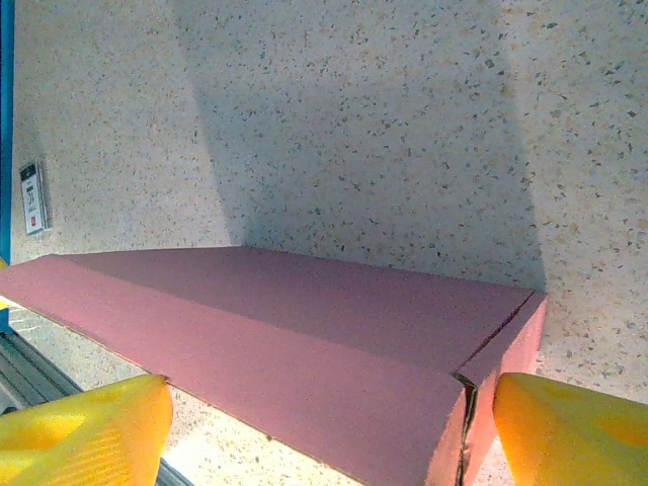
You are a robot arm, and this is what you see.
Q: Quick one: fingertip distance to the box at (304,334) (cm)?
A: 2.2 centimeters
